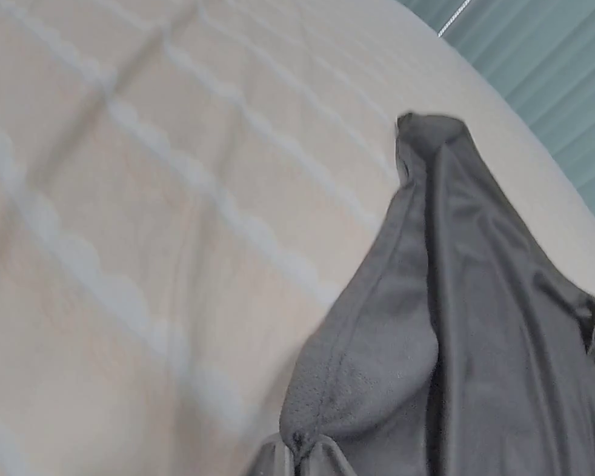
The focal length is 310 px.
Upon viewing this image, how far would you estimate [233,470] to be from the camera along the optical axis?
10.2 centimetres

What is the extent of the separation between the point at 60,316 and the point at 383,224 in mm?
195

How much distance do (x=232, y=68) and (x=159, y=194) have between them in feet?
0.475

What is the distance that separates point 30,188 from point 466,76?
98.2 centimetres

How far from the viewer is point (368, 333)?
0.512 feet

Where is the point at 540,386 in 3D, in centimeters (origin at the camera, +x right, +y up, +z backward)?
(21.8, -12.5, -21.5)

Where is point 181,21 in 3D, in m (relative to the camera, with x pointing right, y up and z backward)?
(-0.101, 0.195, -0.243)

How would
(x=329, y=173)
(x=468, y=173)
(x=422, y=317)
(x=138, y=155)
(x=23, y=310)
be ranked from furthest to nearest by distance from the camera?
1. (x=468, y=173)
2. (x=329, y=173)
3. (x=422, y=317)
4. (x=138, y=155)
5. (x=23, y=310)

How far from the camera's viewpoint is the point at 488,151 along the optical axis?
0.459 meters

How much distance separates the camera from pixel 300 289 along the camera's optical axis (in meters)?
0.161

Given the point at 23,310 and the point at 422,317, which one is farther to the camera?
the point at 422,317

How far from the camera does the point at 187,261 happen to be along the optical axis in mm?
140

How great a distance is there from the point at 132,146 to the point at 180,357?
0.377 feet

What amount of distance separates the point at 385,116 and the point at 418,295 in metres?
0.208

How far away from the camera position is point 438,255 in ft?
0.711

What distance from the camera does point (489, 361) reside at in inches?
7.84

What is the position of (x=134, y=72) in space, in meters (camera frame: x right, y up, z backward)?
(-0.107, 0.113, -0.186)

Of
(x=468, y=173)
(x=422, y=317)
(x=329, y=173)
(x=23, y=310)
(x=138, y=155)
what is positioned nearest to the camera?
(x=23, y=310)

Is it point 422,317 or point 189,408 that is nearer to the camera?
point 189,408

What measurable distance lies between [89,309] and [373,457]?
0.463 ft

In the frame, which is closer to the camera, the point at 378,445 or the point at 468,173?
the point at 378,445

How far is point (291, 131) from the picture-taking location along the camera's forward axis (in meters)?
0.228

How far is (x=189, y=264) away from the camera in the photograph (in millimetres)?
140
